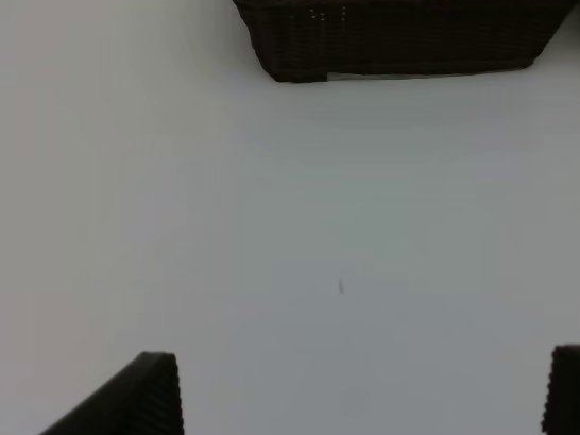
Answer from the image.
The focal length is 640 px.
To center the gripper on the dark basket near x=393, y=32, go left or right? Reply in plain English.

The side of the gripper that the dark basket near x=393, y=32 is on is the right.

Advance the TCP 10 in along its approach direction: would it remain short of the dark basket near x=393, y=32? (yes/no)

Yes.

